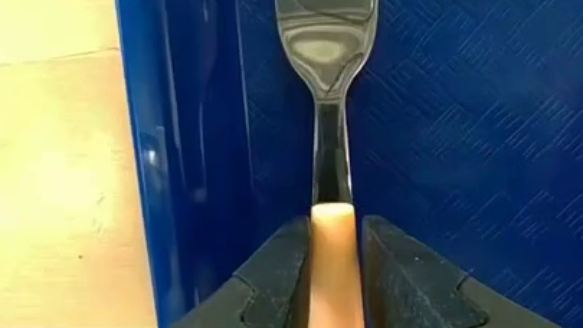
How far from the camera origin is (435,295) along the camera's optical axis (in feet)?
0.225

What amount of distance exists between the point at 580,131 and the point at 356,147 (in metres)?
0.057

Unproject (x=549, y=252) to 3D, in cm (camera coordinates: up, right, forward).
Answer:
(-2.3, 6.8, 12.2)

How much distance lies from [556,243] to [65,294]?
13.4 centimetres

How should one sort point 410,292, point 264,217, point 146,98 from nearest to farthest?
point 410,292
point 146,98
point 264,217

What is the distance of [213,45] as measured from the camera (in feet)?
0.363

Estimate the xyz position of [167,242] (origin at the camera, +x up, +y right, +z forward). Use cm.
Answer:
(-1.8, -2.9, 10.8)

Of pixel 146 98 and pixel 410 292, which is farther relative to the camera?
pixel 146 98

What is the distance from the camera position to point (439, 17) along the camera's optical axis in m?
0.111

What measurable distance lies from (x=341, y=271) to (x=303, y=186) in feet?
0.090

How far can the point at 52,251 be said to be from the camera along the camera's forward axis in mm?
127

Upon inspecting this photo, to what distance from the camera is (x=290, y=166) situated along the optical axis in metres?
0.119

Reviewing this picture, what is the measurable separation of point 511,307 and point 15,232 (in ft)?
0.401

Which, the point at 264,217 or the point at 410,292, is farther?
the point at 264,217

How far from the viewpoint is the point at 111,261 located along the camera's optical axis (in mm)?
127

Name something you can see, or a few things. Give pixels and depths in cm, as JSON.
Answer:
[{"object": "fork", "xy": [327, 25], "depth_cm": 10.6}]

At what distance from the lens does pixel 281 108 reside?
0.116 m

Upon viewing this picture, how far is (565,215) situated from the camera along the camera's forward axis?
0.120 m
